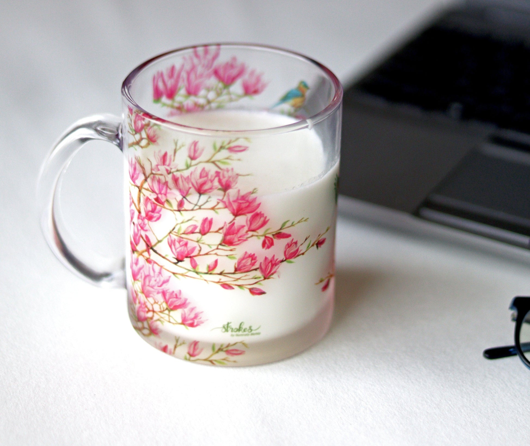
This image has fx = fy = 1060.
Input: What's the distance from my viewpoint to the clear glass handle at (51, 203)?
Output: 16.3 in
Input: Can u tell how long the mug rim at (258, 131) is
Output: 3.1 in
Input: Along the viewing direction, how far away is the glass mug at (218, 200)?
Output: 14.7 in
